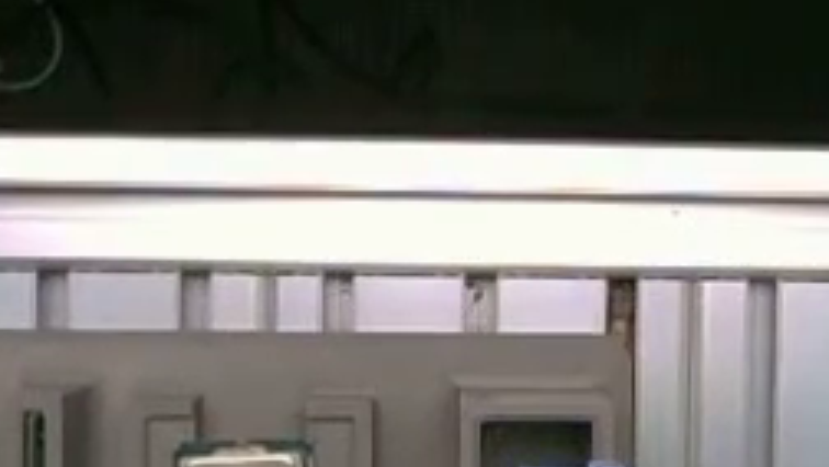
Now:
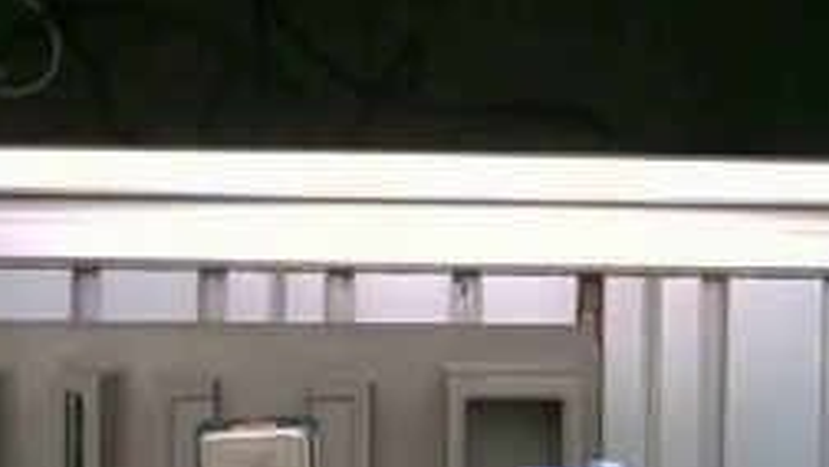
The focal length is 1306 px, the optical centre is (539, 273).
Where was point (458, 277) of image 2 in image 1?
[472, 281]
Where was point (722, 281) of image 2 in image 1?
[769, 285]
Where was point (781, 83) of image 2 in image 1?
[810, 76]
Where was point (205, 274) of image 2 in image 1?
[187, 277]
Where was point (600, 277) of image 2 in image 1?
[632, 281]
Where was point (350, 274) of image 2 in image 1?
[349, 277]
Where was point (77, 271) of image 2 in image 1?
[42, 273]
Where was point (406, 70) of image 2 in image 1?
[419, 63]
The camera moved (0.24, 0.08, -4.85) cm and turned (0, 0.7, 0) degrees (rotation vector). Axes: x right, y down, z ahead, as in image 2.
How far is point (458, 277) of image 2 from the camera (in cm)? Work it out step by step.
Match in image 1: (472, 281)
Lens distortion: small
Without the rotation = (472, 281) rotated by (0, -0.7, 0) degrees = (456, 281)
Parallax in y = 281 − 277 = 4 px, too small to triangulate
Estimated depth ≈ 41.7 cm
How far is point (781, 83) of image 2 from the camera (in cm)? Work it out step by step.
Match in image 1: (810, 76)
Lens distortion: small
Without the rotation = (810, 76) rotated by (0, -0.7, 0) degrees = (793, 76)
Parallax in x = 793 − 781 = 12 px
Pixels from centre = 793 − 539 = 254 px
Depth = (focal length × move right − pixels from centre × move ahead) / parallax = (1306 × 0.24 − 254 × (-4.85)) / 12 = (313.44 − (-1231.9)) / 12 = 1545.34 / 12 = 128.8 cm
